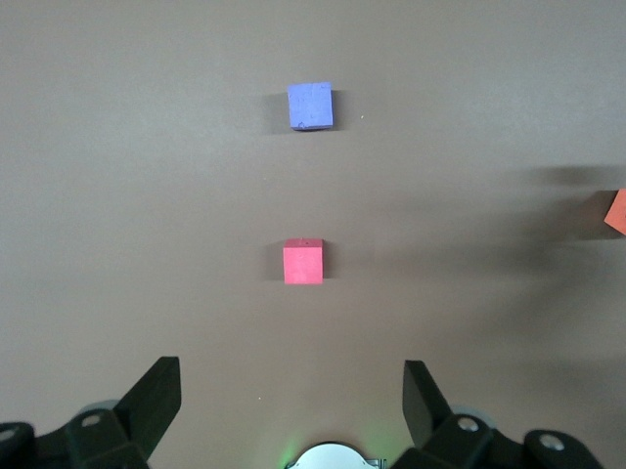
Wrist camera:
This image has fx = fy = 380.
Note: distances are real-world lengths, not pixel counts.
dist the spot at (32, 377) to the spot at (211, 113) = 23 inches
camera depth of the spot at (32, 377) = 28 inches
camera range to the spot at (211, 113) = 24 inches
